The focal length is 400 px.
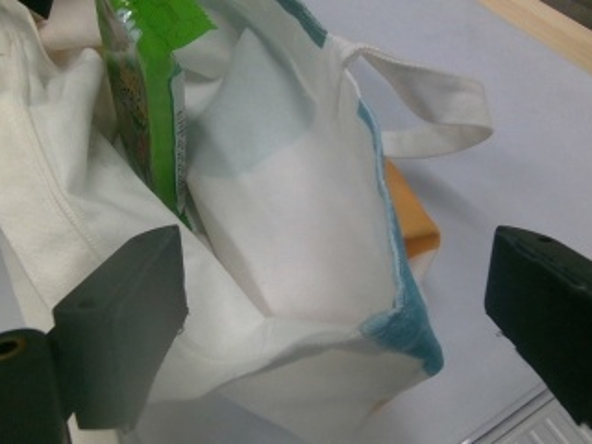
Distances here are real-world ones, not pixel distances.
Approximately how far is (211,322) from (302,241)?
0.199 feet

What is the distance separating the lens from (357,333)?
103 millimetres

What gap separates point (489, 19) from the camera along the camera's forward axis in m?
0.345

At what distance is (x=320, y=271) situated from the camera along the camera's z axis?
200mm

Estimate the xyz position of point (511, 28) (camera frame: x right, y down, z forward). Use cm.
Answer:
(18.3, -16.4, 33.7)

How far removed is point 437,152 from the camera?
0.241 metres

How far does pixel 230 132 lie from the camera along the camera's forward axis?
0.236 m

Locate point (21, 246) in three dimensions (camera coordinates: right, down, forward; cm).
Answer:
(-11.3, 1.0, 16.6)

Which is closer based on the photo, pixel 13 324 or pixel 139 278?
pixel 139 278

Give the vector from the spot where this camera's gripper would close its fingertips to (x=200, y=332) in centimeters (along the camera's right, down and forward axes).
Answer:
(-5.1, 4.2, 6.4)

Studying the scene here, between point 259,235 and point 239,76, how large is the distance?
103mm

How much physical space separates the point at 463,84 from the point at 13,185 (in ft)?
0.675

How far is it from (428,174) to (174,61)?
0.582 ft

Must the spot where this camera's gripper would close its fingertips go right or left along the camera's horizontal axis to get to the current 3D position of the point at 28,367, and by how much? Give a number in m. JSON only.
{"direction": "left", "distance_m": 0.049}

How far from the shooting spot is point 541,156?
27.2 cm

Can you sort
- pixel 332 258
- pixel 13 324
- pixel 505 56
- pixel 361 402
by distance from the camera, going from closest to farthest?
pixel 361 402 < pixel 332 258 < pixel 13 324 < pixel 505 56

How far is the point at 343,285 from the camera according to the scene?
0.635 feet

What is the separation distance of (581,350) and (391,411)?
156 mm

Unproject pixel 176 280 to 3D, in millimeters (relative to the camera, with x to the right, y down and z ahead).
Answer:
(-27, 13, 92)

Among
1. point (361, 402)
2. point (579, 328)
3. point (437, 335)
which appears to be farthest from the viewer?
point (437, 335)

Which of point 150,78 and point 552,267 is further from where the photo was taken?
point 150,78

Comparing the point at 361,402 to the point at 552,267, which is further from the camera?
the point at 361,402

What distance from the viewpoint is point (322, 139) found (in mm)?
220

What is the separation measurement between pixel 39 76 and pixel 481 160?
27.2 cm

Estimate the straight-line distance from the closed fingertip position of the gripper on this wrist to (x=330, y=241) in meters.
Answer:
0.090

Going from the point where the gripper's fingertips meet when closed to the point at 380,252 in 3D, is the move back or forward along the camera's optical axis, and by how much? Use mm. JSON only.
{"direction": "forward", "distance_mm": 75}

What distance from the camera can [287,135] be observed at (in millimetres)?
231
